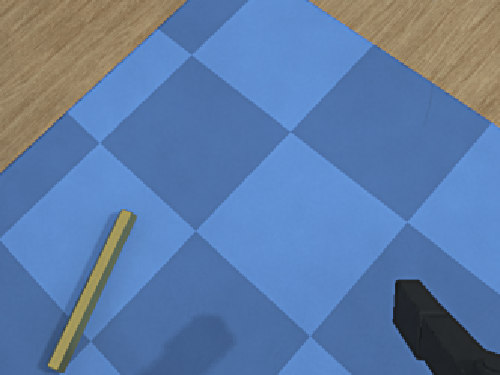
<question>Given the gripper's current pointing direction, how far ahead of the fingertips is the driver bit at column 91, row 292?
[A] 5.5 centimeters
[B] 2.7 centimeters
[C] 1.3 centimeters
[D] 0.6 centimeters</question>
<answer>A</answer>
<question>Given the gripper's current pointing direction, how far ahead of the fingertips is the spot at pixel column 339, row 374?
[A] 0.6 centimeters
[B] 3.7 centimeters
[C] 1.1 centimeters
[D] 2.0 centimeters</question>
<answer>B</answer>
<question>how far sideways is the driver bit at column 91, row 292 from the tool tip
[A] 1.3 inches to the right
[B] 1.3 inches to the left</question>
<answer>B</answer>
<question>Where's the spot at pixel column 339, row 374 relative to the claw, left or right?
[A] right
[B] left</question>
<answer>A</answer>
